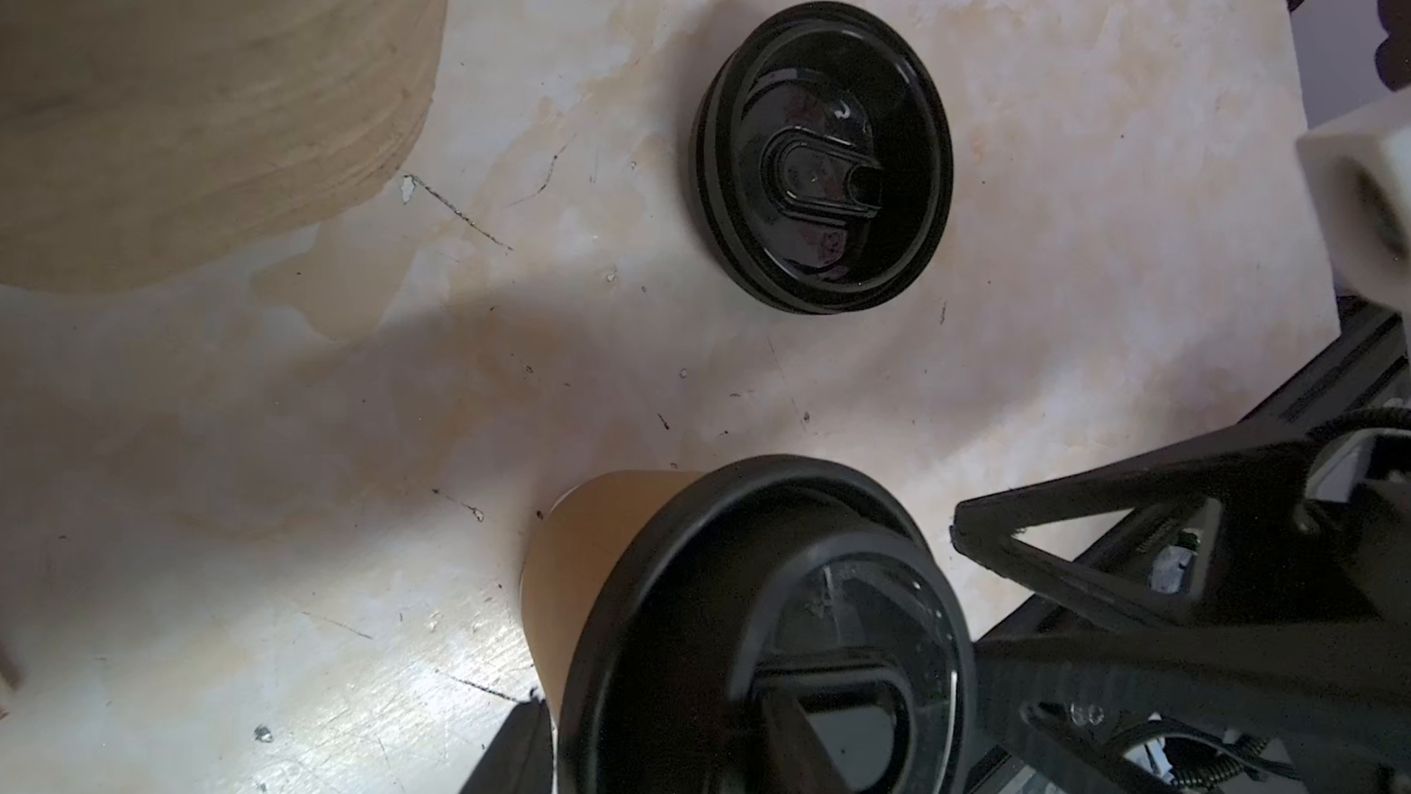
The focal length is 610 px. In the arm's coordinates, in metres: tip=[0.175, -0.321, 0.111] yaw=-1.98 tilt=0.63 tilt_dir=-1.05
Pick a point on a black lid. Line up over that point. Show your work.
Black lid: at (821, 132)
Where the gripper would land: (645, 739)
Gap right in the image ≈ 0.102 m
Gap up in the image ≈ 0.139 m
Image right, in the arm's axes = (cos(yaw), sin(yaw)) = (cos(-1.98), sin(-1.98)) = (-0.398, -0.917)
Image up, in the arm's axes = (-sin(yaw), cos(yaw)) = (0.917, -0.398)
Move = gap right * image right + gap up * image up = 0.102 * (-0.398, -0.917) + 0.139 * (0.917, -0.398) = (0.087, -0.149) m
New position = tip + move = (0.175, -0.321) + (0.087, -0.149) = (0.262, -0.470) m
Distance to move = sqrt(0.087^2 + (-0.149)^2) = 0.173 m
Lined up before the move (within 0.02 m)? 0.173 >= 0.02, so no
